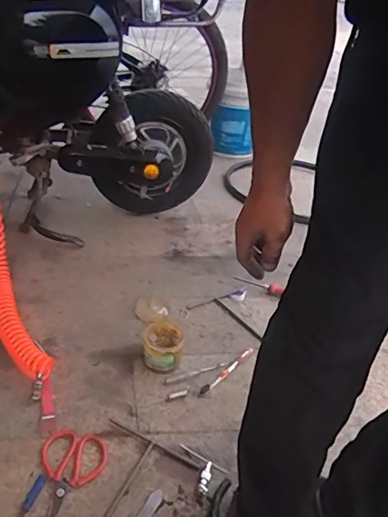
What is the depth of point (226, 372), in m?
0.995
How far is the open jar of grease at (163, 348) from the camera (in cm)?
100.7
